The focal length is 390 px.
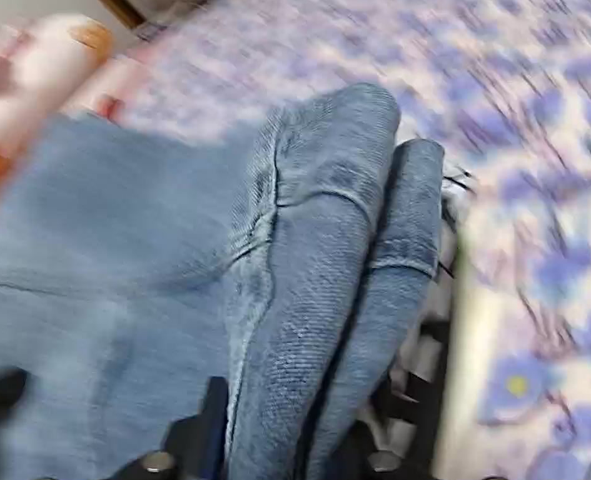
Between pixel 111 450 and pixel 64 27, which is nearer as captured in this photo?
pixel 111 450

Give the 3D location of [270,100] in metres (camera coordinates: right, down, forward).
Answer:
(-0.033, -0.198, 0.520)

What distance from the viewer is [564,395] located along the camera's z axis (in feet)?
0.570

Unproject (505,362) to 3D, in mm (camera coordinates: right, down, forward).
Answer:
(133, 72, 206)

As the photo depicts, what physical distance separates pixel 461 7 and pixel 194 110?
46.8 cm

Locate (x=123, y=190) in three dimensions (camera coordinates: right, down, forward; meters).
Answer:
(-0.097, -0.030, 0.202)

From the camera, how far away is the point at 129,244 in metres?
0.181

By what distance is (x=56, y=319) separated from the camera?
16.8 cm

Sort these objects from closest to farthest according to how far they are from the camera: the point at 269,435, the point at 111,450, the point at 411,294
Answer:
the point at 269,435 < the point at 411,294 < the point at 111,450

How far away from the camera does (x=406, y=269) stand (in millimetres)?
108

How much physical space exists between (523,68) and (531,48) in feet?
0.152

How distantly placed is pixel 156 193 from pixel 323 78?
1.190 feet

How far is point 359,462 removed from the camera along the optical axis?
0.073m

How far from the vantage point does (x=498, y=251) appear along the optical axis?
246 mm

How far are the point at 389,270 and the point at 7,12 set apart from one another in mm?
1907

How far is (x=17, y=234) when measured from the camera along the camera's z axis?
7.55 inches

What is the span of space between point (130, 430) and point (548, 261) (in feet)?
0.872

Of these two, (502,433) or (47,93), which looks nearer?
(502,433)

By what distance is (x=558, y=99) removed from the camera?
0.282m

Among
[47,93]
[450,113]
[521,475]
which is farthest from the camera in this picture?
[47,93]

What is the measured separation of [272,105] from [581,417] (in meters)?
0.489

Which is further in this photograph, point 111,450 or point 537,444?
point 537,444

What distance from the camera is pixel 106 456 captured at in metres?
0.130
